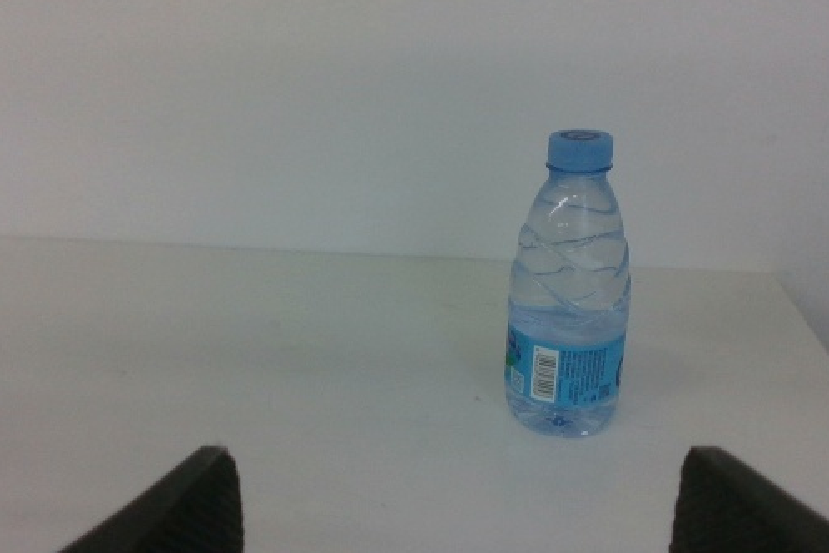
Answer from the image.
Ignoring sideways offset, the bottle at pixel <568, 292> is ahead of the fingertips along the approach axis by 26.1 centimetres.
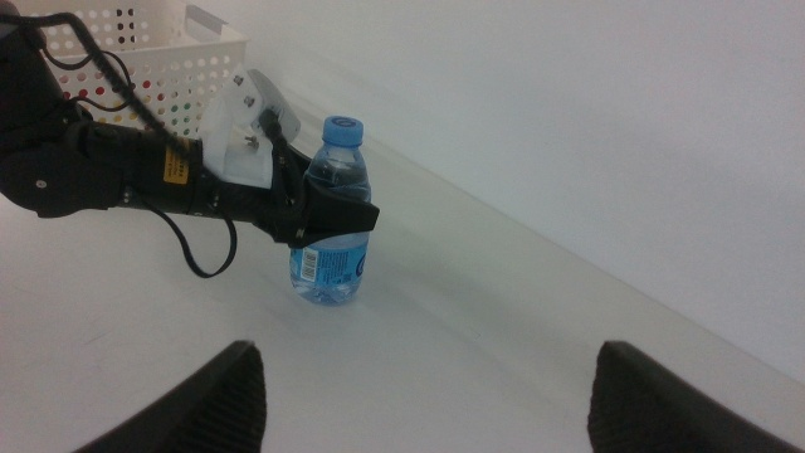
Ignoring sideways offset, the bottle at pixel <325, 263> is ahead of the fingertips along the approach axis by 32.4 centimetres.
